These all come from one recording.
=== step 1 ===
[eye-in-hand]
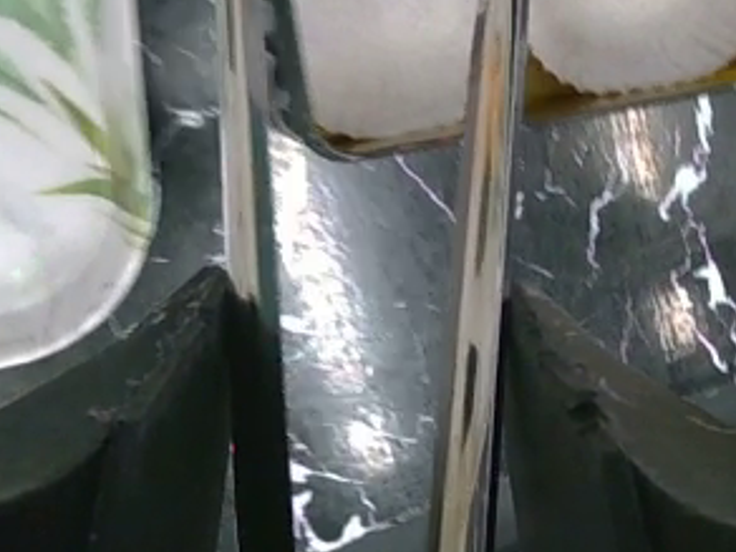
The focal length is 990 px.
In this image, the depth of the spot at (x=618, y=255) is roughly 33.5 centimeters.
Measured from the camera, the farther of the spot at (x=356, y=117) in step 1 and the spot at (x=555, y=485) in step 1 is the spot at (x=356, y=117) in step 1.
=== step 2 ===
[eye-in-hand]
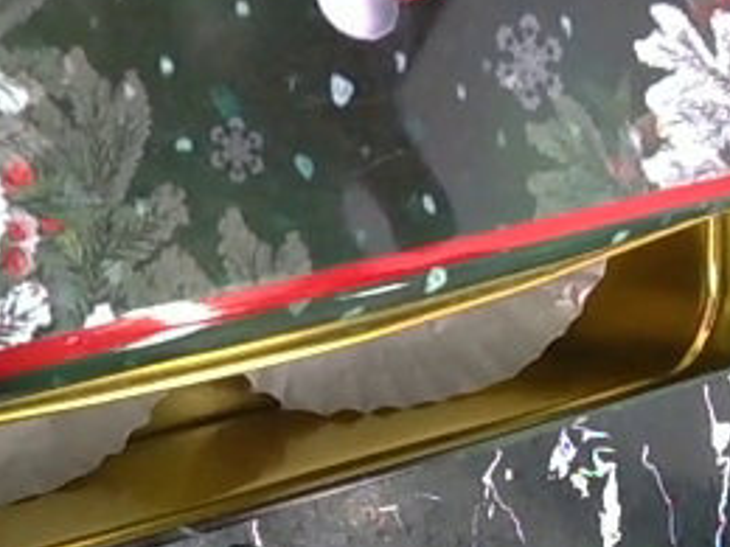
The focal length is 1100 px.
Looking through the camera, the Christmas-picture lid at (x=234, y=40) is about 11.4 centimeters away.
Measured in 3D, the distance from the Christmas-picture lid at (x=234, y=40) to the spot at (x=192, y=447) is 6.3 centimeters.
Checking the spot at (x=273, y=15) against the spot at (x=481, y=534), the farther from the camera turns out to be the spot at (x=481, y=534).
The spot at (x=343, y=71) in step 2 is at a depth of 12.1 centimeters.
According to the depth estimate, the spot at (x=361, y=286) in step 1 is 31.5 centimeters from the camera.
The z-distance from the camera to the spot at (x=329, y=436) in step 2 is 16.0 centimeters.
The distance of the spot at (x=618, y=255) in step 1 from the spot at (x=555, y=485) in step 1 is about 25.2 centimeters.
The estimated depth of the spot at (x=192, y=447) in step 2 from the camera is 15.4 centimeters.
